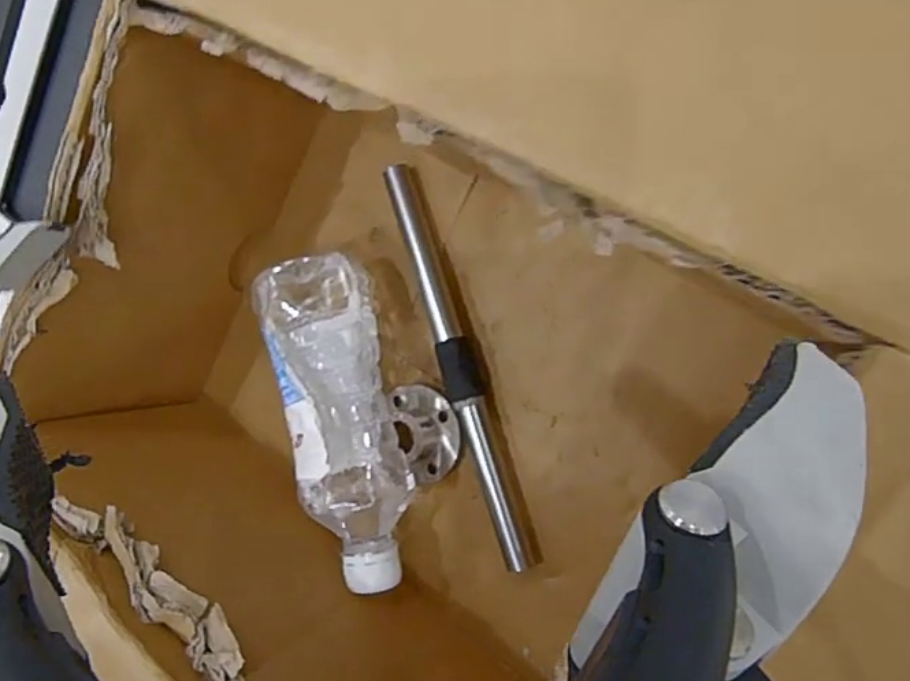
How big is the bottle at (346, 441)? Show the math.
Real span ≈ 17.5 cm
Endpoints: (303, 258), (382, 591)
Span in pixels = √((382 − 303)² + (591 − 258)²) = 342 px
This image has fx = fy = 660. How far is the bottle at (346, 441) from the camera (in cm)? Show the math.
Distance from the camera = focal length × real span ÷ span in pixels = 660 × 17.5 ÷ 342 = 33.8 cm
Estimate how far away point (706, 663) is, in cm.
6.8
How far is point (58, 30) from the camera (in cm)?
149.9
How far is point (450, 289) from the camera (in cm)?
36.4
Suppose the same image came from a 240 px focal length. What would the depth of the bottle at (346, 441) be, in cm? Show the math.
Distance from the camera = focal length × real span ÷ span in pixels = 240 × 17.5 ÷ 342 = 12.3 cm
